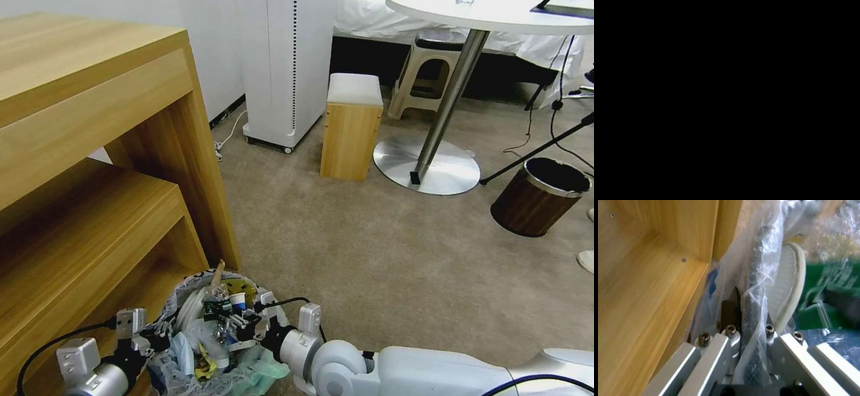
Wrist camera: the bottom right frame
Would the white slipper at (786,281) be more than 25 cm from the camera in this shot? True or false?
False.

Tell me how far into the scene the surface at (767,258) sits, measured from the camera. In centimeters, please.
The surface at (767,258) sits about 11.4 cm away.

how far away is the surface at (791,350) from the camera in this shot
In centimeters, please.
That's 7.6 cm.

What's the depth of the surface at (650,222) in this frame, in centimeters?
I'd say 41.7 cm.

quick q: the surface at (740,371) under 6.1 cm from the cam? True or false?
False.

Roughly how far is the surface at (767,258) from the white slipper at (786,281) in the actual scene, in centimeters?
Just about 4.0 cm.

